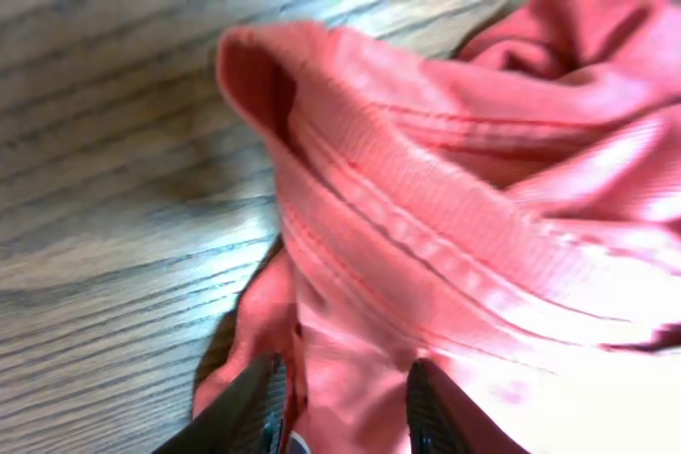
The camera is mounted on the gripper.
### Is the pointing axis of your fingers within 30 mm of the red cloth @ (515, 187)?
no

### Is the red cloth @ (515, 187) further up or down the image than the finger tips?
In the image, the red cloth @ (515, 187) appears further up.

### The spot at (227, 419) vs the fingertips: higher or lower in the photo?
The spot at (227, 419) is lower in the photo.

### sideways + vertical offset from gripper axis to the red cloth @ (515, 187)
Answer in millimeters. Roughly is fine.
Move the gripper 45 mm to the right and 34 mm up.

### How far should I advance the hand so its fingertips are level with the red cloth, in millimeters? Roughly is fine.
31 mm along the approach axis.

